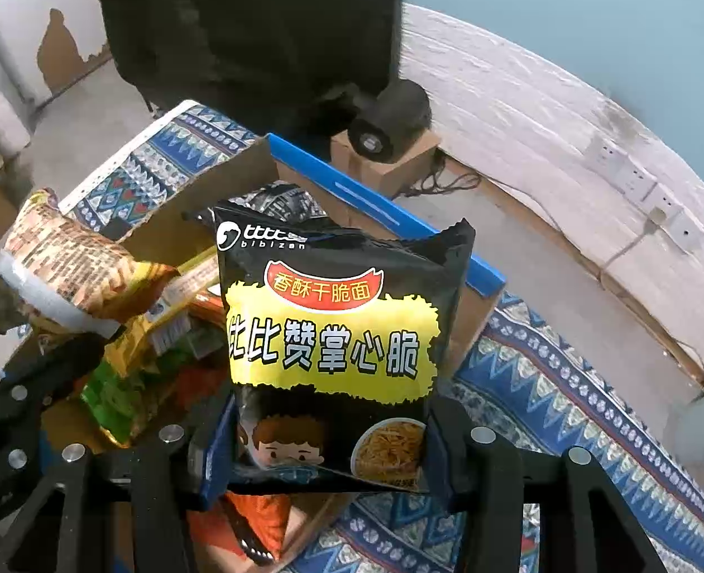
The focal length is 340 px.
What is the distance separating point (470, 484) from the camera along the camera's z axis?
0.065 m

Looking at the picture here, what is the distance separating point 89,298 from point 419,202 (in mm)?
822

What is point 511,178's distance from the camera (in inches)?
30.56

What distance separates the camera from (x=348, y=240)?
0.327 ft

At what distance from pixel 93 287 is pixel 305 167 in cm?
19.5

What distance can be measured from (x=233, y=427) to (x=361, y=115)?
0.734m

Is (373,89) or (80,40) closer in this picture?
(373,89)

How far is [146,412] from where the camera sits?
0.699 ft

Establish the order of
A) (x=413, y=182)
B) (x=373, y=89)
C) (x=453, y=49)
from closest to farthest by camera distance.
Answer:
1. (x=453, y=49)
2. (x=373, y=89)
3. (x=413, y=182)

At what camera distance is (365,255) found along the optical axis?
0.098 metres

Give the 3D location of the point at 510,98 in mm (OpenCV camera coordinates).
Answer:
(356, -408, 620)

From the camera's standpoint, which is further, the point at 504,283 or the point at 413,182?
the point at 413,182

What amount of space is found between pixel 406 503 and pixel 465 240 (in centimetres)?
20.5

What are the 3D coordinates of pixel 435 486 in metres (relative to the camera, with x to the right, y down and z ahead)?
(0.022, 0.050, 0.075)

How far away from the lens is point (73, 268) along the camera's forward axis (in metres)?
0.100

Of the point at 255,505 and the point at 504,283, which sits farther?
the point at 504,283

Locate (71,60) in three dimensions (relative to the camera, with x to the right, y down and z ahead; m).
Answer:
(-1.747, -1.448, 1.267)

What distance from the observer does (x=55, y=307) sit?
0.094m

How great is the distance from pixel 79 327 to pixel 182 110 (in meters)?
0.468

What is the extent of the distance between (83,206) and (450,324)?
50.1 centimetres

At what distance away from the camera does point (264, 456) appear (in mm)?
85

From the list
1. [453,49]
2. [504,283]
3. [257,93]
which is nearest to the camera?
[504,283]

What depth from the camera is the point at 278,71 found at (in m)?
0.534
